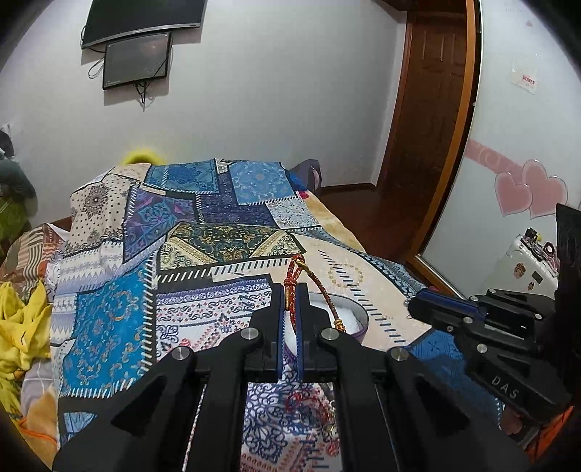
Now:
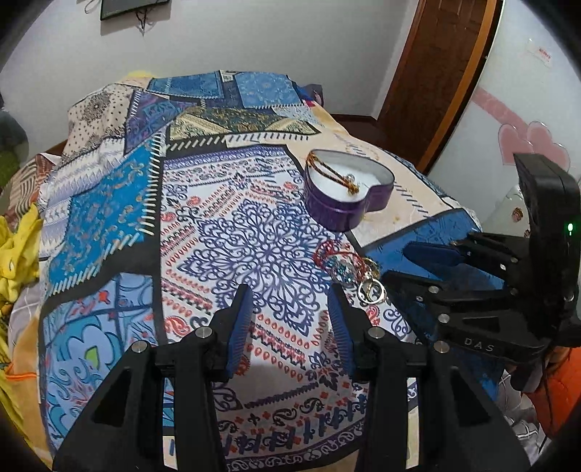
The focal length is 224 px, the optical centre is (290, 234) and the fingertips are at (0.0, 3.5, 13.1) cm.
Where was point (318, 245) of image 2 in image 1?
[290, 392]
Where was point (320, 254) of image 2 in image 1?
[291, 401]
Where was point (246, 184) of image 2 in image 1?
[230, 327]
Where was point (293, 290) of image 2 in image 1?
[266, 431]
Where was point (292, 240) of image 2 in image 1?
[268, 387]
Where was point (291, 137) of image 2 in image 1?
[275, 263]
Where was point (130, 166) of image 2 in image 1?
[127, 298]
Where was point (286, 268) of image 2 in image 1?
[261, 413]
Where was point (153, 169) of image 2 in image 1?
[147, 303]
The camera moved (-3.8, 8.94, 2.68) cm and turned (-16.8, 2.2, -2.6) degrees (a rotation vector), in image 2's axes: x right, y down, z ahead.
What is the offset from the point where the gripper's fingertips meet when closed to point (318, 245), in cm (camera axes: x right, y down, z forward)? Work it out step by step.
In image 1: (290, 392)
Lens distortion: too large to triangulate
Estimated depth: about 19.8 cm
Right of the camera = (x - centre x) * depth / focal length = (318 - 290) * 19.8 / 224 = 2.5 cm
Down from the camera = (y - centre y) * depth / focal length = (245 - 234) * 19.8 / 224 = 1.0 cm
Offset = (right, down, depth) - fingertips = (2.5, 1.0, 19.8) - (0.0, 3.5, 13.1) = (2.5, -2.5, 6.7) cm
Between the fingers? no
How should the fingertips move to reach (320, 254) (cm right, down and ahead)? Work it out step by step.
In image 1: (291, 401)
Lens distortion: too large to triangulate
Estimated depth: about 19.1 cm
Right of the camera = (x - centre x) * depth / focal length = (320 - 290) * 19.1 / 224 = 2.6 cm
Down from the camera = (y - centre y) * depth / focal length = (254 - 234) * 19.1 / 224 = 1.7 cm
Offset = (right, down, depth) - fingertips = (2.6, 1.7, 19.1) - (0.0, 3.5, 13.1) = (2.6, -1.8, 6.0) cm
Between the fingers? no
